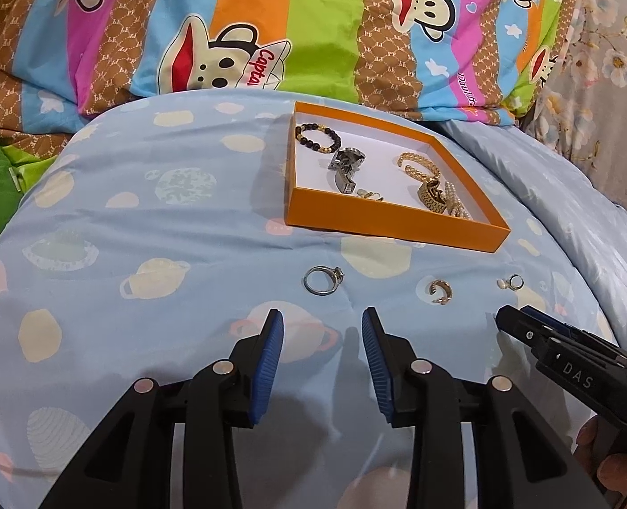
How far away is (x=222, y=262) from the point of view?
0.521ft

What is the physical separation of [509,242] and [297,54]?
17.09 inches

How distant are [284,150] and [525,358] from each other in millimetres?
293

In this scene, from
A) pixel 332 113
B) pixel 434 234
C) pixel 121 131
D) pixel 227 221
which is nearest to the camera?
pixel 227 221

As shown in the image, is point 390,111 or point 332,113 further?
point 390,111

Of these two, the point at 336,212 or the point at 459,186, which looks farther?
the point at 459,186

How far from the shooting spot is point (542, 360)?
0.338 ft

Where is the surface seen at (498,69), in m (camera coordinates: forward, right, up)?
(0.534, 0.554, 0.551)

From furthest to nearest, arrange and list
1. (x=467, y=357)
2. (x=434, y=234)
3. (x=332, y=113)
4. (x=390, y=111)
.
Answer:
(x=390, y=111) > (x=332, y=113) > (x=434, y=234) > (x=467, y=357)

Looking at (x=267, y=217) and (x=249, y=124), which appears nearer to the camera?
(x=267, y=217)

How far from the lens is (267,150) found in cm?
25.8

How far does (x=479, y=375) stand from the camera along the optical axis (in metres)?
0.139

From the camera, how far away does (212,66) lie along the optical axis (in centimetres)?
33.1

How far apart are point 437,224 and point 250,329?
0.516ft

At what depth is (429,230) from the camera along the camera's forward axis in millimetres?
203

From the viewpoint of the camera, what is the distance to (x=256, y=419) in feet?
0.226

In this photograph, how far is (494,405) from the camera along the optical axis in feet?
0.176

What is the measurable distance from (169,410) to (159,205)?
0.155m

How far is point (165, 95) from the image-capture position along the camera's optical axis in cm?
32.1

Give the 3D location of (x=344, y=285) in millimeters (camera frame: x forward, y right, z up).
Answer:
(168, 19, -19)

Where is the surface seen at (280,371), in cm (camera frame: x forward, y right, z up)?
(12.4, -1.6, -5.7)

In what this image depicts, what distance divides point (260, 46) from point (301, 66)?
8.4 centimetres
